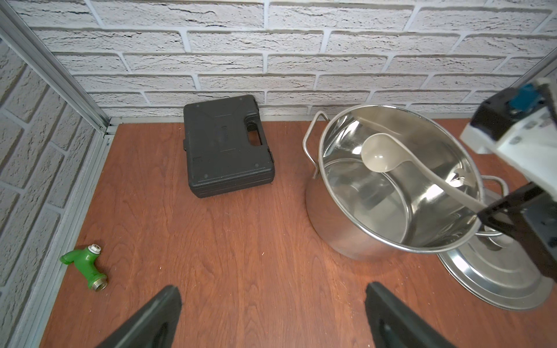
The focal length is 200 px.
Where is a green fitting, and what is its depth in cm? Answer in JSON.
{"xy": [85, 264], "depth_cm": 36.4}
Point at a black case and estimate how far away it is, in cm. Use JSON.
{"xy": [225, 144], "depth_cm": 44.7}
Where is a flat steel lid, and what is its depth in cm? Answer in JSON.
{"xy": [497, 280], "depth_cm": 40.0}
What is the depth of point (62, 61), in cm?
43.2
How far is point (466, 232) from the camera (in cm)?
30.0
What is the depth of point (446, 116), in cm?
63.3
